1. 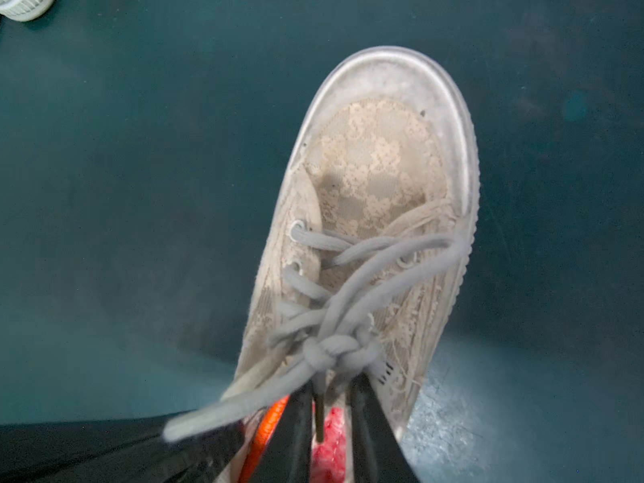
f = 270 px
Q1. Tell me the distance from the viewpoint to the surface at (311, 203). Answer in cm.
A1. around 12.9cm

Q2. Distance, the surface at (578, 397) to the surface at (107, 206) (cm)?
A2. around 33.6cm

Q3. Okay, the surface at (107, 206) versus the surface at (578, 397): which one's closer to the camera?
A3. the surface at (578, 397)

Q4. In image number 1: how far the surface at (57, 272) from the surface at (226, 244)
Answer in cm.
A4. around 17.1cm

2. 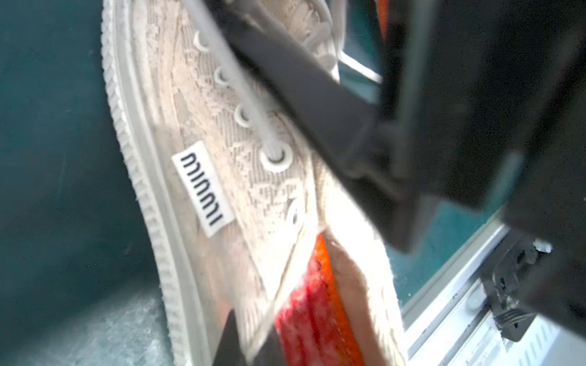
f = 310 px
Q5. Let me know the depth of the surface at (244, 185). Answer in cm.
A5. around 9.3cm

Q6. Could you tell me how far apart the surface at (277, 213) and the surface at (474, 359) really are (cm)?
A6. around 26.0cm

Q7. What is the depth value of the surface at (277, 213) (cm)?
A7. around 9.2cm

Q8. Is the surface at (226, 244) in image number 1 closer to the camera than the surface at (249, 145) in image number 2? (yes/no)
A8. no

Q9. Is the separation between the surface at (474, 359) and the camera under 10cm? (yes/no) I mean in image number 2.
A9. no

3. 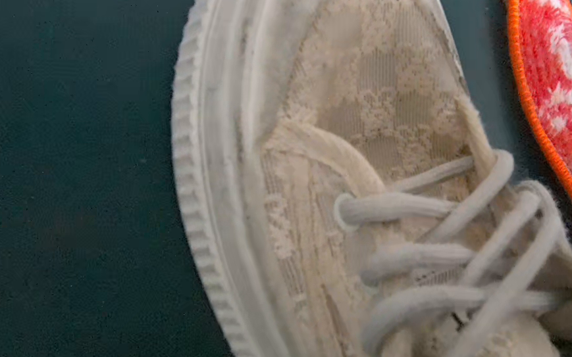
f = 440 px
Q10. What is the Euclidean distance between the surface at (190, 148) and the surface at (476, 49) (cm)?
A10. around 15.1cm

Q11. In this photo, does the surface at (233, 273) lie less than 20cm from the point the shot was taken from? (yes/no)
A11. yes

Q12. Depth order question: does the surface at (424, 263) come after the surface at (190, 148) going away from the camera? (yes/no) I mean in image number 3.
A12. no

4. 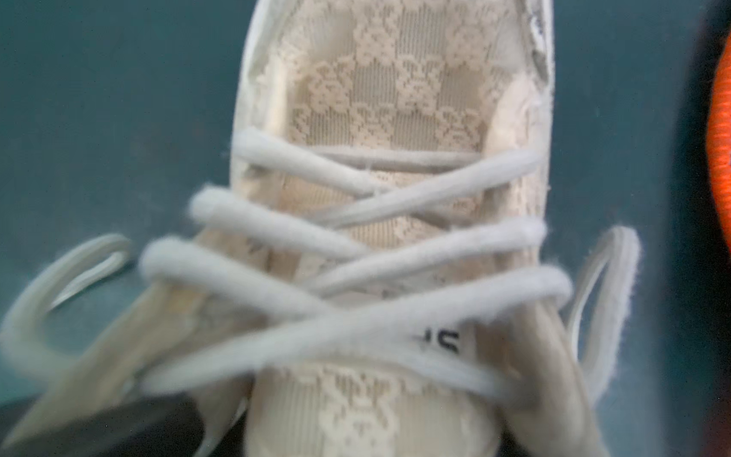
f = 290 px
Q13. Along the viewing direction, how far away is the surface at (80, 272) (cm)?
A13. around 12.7cm

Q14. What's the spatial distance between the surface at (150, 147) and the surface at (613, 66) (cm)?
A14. around 20.0cm

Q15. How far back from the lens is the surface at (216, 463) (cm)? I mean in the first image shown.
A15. around 11.0cm

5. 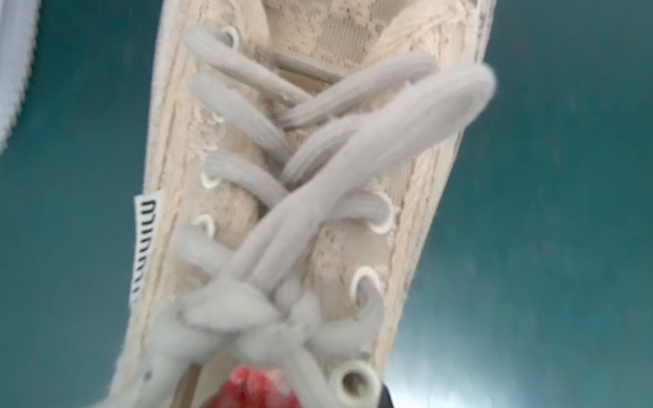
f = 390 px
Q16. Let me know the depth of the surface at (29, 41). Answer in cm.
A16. around 15.3cm

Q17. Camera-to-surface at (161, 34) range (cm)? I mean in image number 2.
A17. around 10.2cm

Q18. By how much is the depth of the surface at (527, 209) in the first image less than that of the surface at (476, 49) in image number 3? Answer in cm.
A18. 6.2cm

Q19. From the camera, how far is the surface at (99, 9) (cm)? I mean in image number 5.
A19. around 15.1cm

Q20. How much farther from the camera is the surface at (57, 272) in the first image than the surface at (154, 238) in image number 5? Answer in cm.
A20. 14.3cm

